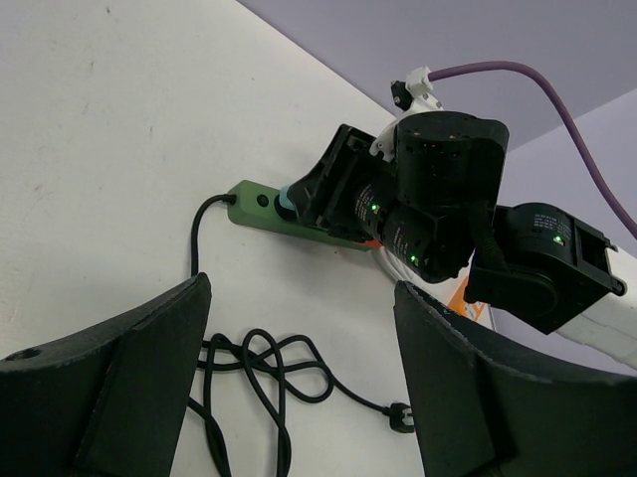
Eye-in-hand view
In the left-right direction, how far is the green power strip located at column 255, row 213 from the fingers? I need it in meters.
Left by 0.069 m

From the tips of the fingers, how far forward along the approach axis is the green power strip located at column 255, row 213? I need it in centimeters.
23.1 cm

